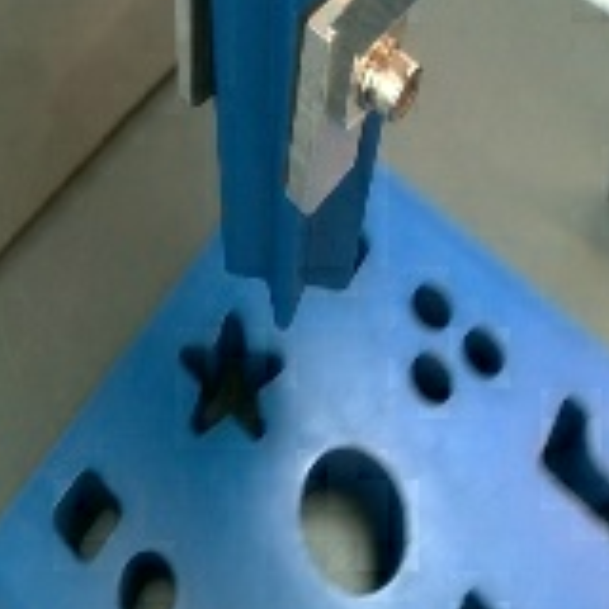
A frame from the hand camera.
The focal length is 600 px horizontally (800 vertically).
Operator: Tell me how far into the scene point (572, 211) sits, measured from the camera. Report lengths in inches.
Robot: 14.9
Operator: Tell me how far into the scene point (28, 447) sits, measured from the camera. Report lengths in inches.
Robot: 11.3
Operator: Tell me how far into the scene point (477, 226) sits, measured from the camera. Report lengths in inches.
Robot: 14.4
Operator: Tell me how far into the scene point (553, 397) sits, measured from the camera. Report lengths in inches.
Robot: 10.9
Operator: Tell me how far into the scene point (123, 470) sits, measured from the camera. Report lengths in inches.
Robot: 9.5
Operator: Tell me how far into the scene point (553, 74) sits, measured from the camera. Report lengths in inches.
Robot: 16.5
